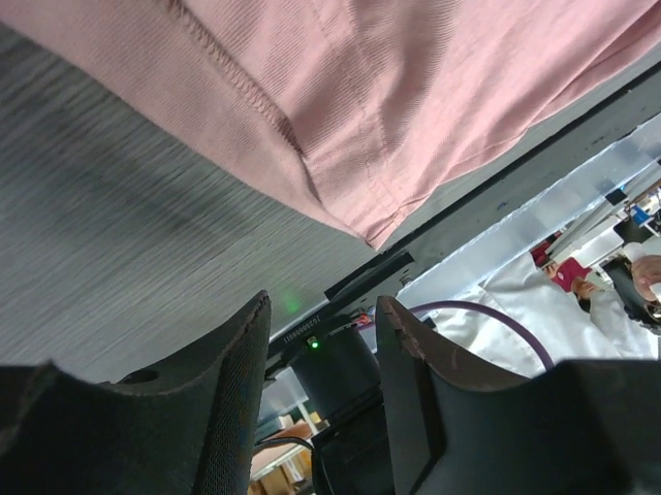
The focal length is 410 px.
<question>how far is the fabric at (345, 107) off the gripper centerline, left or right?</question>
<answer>0.7 cm to the right</answer>
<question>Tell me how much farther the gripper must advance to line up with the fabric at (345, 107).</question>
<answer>2.3 cm</answer>
